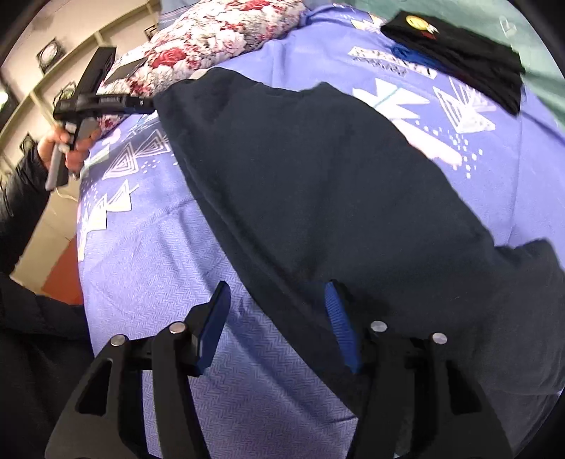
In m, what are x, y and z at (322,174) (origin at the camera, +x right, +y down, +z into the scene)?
(0.032, -0.042, 0.158)

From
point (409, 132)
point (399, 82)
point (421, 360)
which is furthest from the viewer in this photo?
point (399, 82)

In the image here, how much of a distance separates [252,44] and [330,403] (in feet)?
2.21

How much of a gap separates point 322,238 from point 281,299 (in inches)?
1.87

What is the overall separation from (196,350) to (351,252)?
105 millimetres

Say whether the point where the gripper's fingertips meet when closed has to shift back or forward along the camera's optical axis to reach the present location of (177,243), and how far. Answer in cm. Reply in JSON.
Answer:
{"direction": "forward", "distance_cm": 3.2}

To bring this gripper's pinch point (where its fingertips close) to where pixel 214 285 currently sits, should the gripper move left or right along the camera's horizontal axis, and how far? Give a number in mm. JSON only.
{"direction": "left", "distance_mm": 45}

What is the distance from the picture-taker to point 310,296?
12.5 cm

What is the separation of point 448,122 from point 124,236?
0.39 metres

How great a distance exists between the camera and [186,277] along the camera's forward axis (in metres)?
0.14

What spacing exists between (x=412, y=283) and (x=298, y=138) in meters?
0.14

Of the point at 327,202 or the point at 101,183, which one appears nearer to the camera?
the point at 327,202

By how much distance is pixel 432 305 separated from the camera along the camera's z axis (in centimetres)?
10.6

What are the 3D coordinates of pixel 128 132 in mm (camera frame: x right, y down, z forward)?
(-304, -197, 326)

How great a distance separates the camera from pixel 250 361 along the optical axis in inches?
4.27

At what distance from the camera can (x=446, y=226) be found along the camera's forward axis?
12.5 centimetres

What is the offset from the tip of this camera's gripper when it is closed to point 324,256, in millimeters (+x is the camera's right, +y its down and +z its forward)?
(27, -20, 7)

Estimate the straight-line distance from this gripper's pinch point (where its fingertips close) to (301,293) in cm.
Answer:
1.2

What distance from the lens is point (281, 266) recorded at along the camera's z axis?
0.452ft

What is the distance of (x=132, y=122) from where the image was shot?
0.35 m

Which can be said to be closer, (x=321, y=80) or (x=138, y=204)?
(x=138, y=204)

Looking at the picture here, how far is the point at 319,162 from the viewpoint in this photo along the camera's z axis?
0.532ft

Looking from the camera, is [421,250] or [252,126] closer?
[421,250]

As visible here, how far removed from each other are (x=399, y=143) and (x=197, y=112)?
22.0 centimetres

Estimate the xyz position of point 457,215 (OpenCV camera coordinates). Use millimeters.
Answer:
(139, -12, 128)

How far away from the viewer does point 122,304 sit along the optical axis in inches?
5.16

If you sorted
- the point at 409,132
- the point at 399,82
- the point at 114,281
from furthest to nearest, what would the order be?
1. the point at 399,82
2. the point at 409,132
3. the point at 114,281
